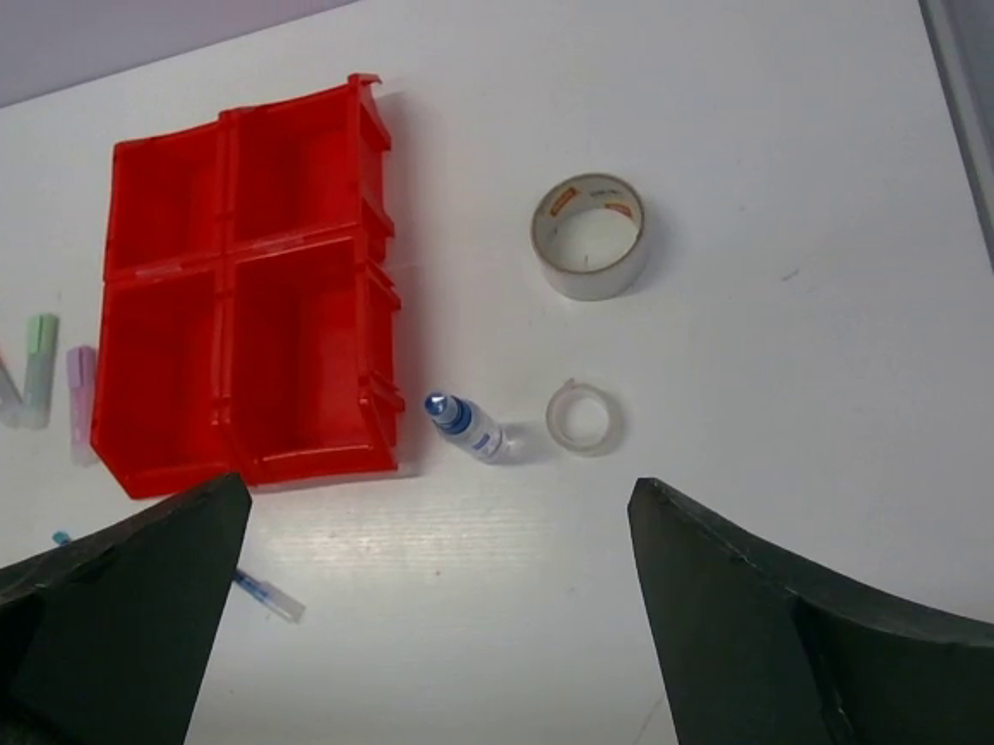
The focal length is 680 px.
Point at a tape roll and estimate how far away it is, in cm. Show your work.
Pixel: (588, 230)
Edge pixels: (590, 173), (590, 300)
Span in pixels = 300 - 173 = 127 px
Real span ≈ 9.4 cm
Depth = focal length · real span / span in pixels = 680 · 9.4 / 127 = 50.3 cm
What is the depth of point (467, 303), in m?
0.550
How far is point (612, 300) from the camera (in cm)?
51.6
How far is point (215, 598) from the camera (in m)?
0.133
